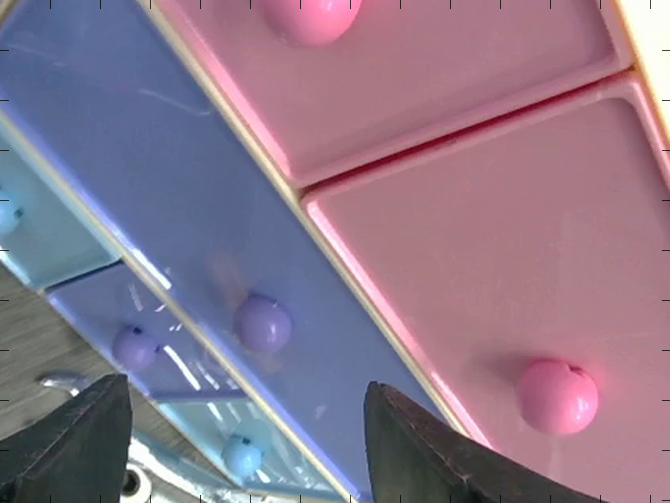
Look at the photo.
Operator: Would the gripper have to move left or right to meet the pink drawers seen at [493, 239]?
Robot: right
